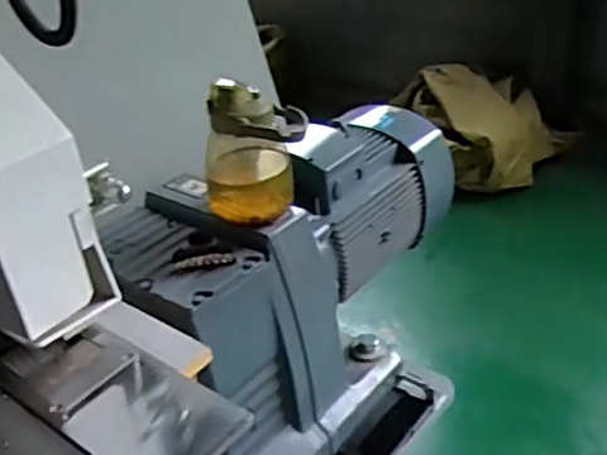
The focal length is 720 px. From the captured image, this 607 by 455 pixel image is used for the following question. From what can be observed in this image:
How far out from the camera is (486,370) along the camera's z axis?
188.1 cm

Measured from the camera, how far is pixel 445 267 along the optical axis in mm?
2288

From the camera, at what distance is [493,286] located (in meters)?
2.167

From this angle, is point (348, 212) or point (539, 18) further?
point (539, 18)

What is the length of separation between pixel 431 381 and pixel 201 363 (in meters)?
0.514

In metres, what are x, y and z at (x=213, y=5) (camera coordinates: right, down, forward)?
(-0.155, -0.381, 1.231)

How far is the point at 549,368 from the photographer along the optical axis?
1.877 metres

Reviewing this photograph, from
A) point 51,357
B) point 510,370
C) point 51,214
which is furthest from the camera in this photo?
point 510,370

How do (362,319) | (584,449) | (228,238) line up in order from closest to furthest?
1. (228,238)
2. (584,449)
3. (362,319)

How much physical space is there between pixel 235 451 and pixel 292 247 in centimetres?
29.1

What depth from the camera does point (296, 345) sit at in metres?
1.000

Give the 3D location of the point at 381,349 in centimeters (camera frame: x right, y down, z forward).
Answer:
(12.7, 19.9, 117.4)

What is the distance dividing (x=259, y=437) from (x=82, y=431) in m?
0.272

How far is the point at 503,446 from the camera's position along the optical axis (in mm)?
1710

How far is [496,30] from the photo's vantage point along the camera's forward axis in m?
2.756

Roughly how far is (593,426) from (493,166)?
1.010m

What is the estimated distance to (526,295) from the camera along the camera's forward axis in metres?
2.119

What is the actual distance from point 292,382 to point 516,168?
166.9cm

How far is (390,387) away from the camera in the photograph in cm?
118.4

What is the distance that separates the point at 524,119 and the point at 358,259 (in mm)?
1618

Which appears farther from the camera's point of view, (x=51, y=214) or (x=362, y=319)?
(x=362, y=319)

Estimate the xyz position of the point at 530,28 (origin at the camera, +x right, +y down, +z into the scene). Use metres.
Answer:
(0.846, -0.743, 2.696)

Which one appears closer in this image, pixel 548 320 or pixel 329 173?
pixel 329 173
